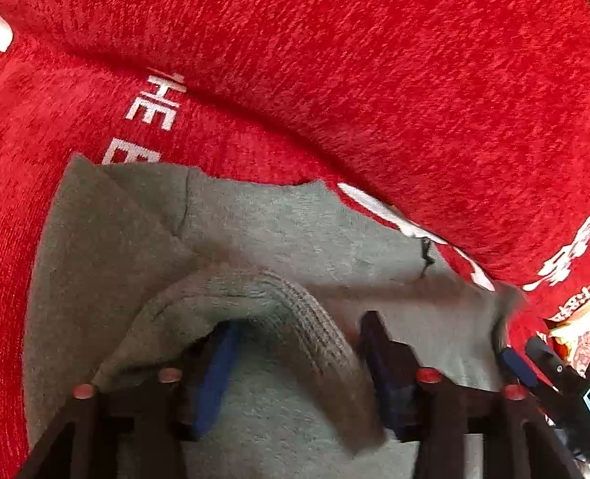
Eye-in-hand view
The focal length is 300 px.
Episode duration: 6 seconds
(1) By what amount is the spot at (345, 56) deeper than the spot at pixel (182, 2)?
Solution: ~3.1 cm
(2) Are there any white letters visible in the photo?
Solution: Yes, there are.
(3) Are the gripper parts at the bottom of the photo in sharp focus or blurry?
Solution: They are blurry.
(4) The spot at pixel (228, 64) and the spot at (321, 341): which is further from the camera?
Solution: the spot at pixel (228, 64)
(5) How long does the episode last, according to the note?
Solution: The episode lasts 6 seconds.
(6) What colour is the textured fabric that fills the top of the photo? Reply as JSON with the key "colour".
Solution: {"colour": "red"}
